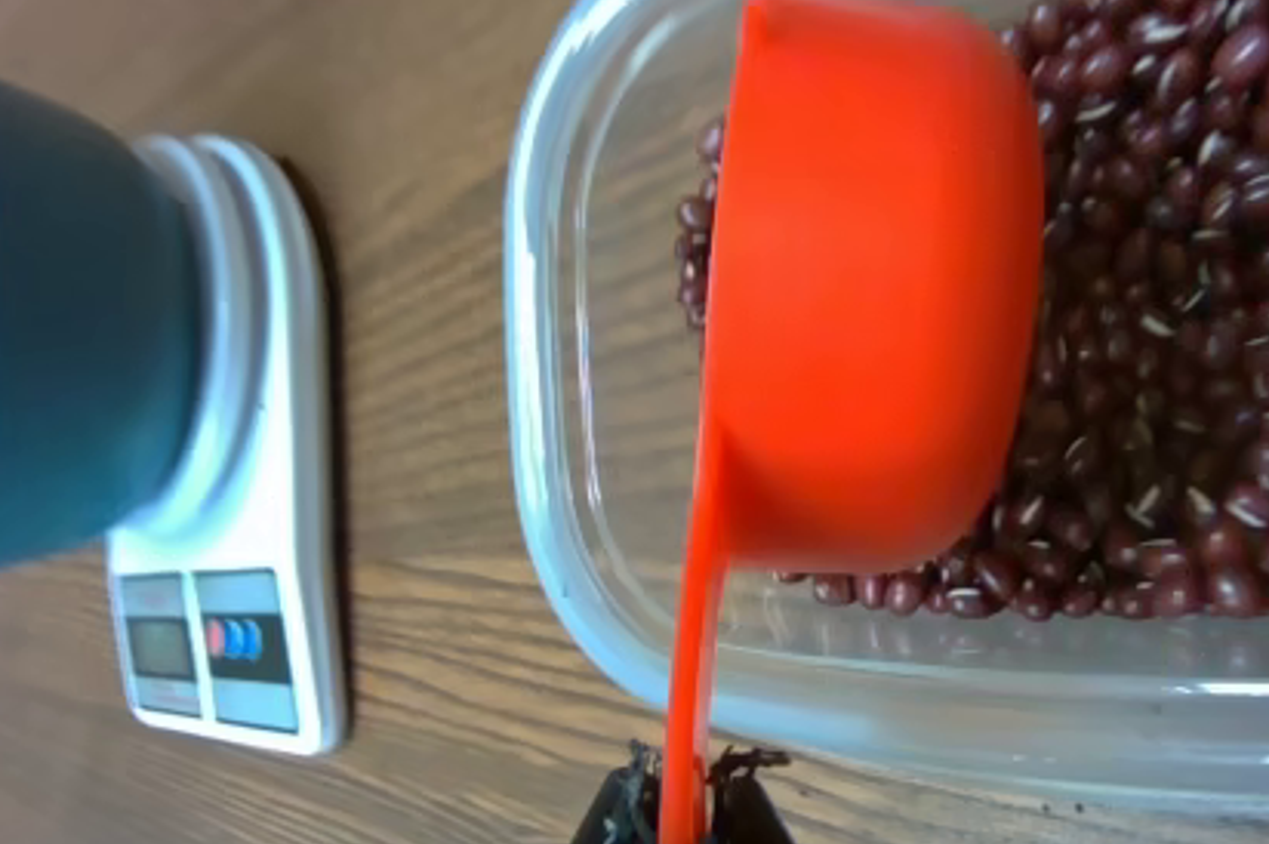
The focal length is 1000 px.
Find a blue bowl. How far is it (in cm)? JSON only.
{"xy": [29, 263], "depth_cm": 26.7}
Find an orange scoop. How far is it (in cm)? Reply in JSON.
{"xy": [885, 174], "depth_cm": 9.0}
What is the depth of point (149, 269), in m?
0.299
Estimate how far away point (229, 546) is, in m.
0.342
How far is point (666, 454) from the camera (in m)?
0.172
